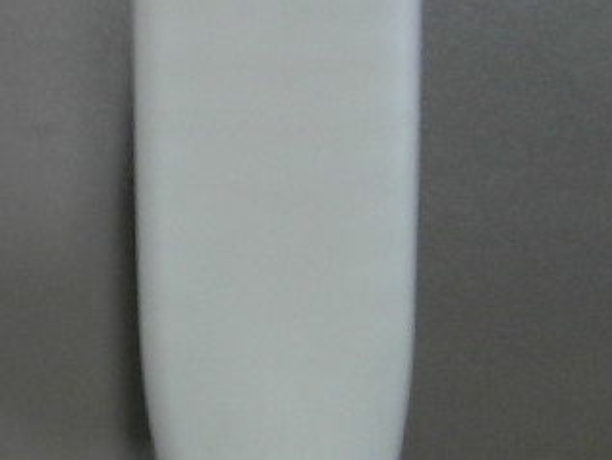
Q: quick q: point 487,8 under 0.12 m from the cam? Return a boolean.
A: false
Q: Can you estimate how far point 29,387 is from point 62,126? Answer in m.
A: 0.064 m
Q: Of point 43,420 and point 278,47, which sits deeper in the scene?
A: point 43,420
